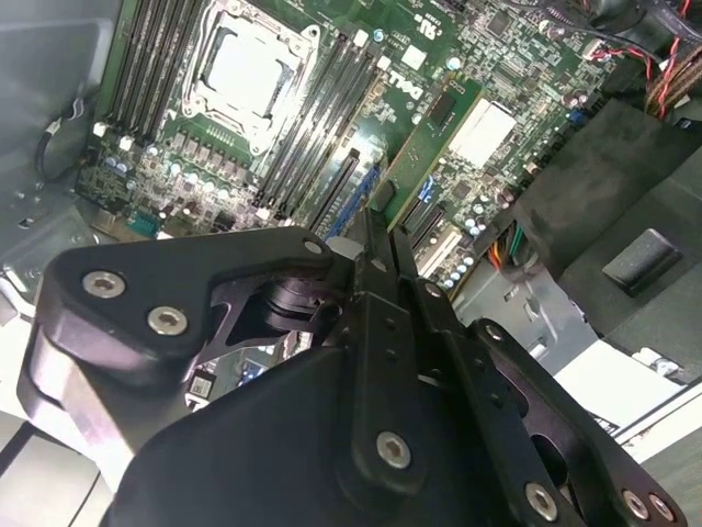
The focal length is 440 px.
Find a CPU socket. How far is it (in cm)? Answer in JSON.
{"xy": [247, 77], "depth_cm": 30.2}
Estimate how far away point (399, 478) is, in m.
0.060
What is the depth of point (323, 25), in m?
0.288
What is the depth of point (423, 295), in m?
0.123
